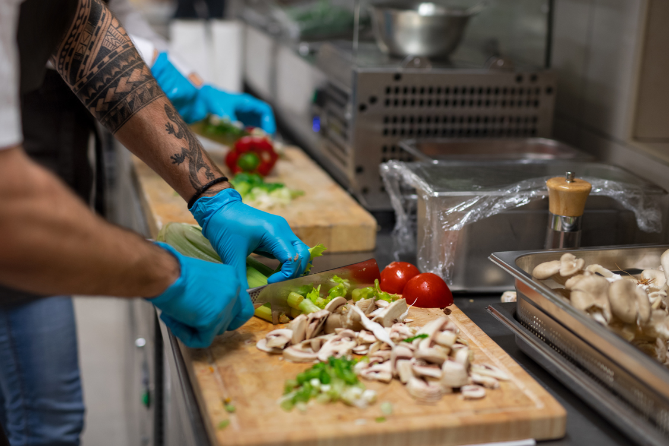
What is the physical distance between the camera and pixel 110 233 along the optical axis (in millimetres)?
760

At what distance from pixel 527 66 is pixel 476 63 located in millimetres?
133

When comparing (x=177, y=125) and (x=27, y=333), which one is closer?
(x=177, y=125)

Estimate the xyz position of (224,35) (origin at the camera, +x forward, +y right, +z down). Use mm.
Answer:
(3085, -515, -873)

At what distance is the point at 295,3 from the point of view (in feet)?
9.26

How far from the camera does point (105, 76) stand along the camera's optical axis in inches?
48.9

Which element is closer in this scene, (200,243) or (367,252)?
(200,243)

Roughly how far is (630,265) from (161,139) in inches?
33.5

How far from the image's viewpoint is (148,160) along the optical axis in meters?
1.25

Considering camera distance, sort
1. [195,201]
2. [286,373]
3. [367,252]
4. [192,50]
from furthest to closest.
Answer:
[192,50] → [367,252] → [195,201] → [286,373]

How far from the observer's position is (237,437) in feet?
2.49

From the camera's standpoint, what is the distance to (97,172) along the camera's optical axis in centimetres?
195

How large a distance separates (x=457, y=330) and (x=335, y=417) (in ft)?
0.98

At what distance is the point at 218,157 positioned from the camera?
2.11 meters

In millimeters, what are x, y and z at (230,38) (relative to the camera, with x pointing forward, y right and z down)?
(3091, -486, -863)

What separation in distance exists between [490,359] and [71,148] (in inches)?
52.1

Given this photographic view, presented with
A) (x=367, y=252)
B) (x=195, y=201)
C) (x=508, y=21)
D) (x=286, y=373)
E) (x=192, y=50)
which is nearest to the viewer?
(x=286, y=373)

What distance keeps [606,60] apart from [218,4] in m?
3.23

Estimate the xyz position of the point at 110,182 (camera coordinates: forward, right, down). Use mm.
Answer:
(4196, -1417, -259)

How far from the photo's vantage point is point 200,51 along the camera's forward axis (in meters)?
3.08

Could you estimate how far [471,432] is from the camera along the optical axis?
813mm

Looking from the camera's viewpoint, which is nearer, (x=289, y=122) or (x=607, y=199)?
(x=607, y=199)

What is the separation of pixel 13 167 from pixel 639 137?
4.61 feet
